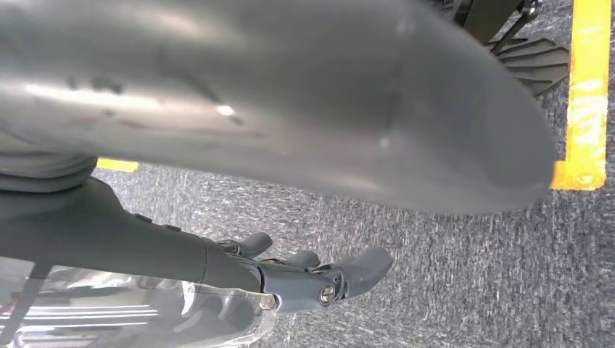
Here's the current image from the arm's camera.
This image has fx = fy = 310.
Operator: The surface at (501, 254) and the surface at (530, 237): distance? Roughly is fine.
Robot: ~0.03 m
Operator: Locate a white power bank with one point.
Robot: Not in this picture
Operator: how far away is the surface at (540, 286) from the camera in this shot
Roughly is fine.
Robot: ~0.31 m
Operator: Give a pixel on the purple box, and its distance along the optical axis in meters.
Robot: Not in the image
